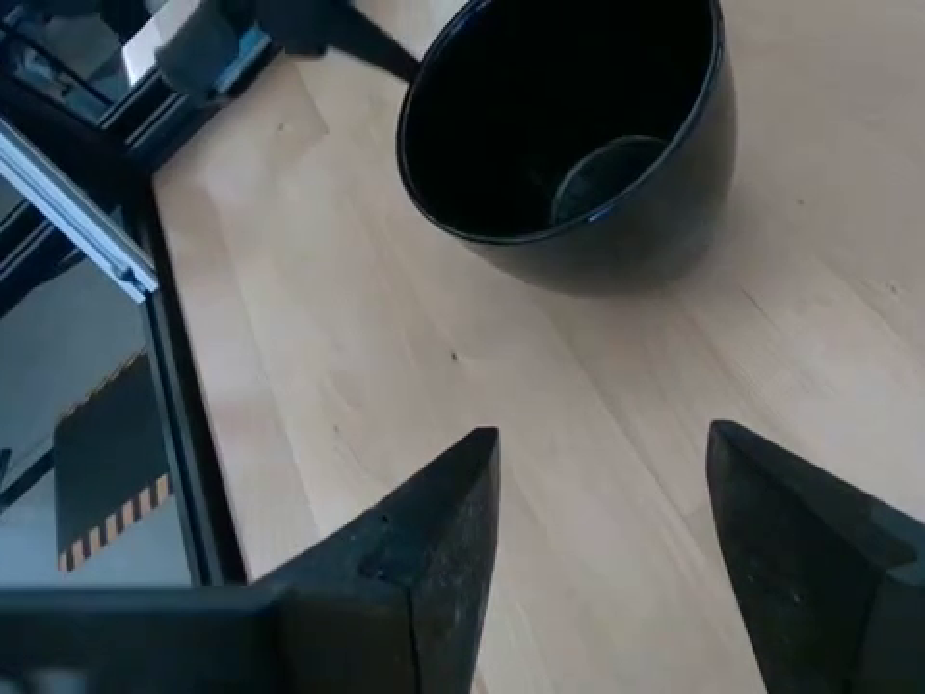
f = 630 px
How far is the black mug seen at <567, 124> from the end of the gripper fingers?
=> 0.182 m
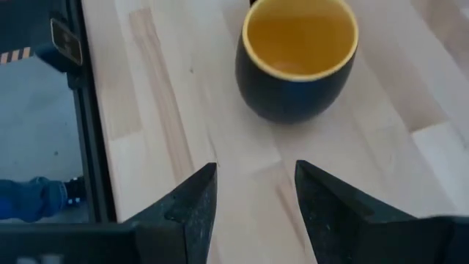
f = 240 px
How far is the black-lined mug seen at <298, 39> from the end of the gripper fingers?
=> 0.172 m
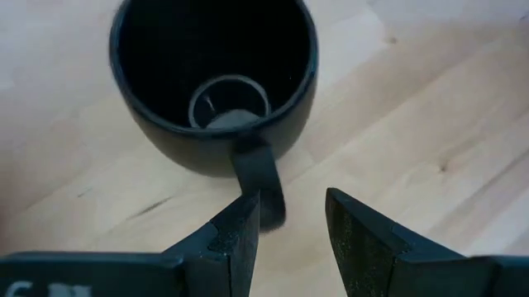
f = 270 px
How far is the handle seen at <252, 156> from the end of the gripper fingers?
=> 0.024 m
